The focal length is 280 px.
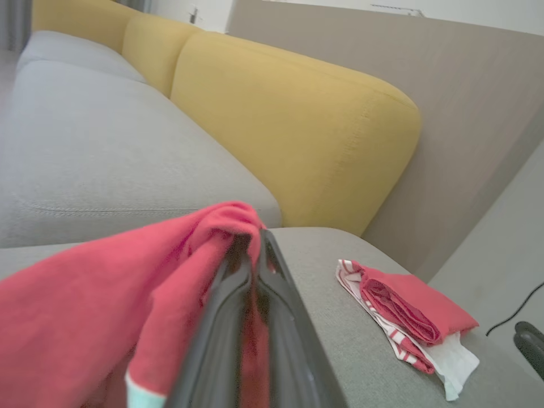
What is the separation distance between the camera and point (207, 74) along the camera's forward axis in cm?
110.7

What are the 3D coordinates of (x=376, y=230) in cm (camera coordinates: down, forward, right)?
(8.6, 89.6, 33.0)

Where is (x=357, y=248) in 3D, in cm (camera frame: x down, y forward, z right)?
(9.0, 56.7, 17.2)

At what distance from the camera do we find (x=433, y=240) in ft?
2.582

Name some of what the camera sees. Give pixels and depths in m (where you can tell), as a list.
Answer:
- red garment (59, 317)
- yellow backrest (297, 124): 0.735 m

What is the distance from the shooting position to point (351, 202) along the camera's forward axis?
2.421 feet

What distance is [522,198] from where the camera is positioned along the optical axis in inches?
31.94

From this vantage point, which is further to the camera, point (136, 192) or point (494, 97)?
point (494, 97)

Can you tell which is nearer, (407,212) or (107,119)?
(107,119)

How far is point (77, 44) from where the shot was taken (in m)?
1.610

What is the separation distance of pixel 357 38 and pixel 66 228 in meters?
1.038

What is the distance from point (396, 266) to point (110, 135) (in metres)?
0.656

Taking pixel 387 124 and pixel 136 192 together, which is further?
pixel 387 124

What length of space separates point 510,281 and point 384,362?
0.804m

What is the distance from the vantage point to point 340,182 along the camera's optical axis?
682mm

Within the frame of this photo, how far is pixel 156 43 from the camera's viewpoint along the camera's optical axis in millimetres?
1534

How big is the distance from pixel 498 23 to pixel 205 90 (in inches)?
39.42

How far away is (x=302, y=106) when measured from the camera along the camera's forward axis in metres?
0.728
